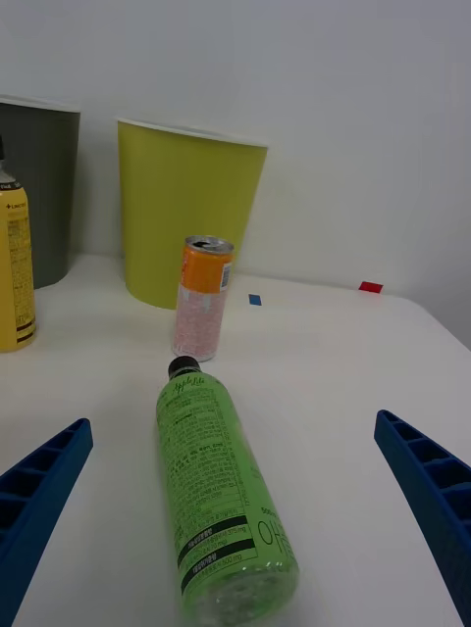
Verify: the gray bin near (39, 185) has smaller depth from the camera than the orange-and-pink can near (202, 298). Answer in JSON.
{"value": false}

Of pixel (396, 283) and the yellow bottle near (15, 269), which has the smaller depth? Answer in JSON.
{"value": "yellow bottle near (15, 269)"}

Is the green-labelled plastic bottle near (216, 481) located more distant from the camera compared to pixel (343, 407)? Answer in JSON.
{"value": false}

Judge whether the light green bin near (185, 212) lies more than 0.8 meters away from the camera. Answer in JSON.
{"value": false}

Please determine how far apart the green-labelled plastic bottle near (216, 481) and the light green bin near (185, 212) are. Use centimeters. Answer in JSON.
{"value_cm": 33.3}

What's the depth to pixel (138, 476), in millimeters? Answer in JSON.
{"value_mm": 294}

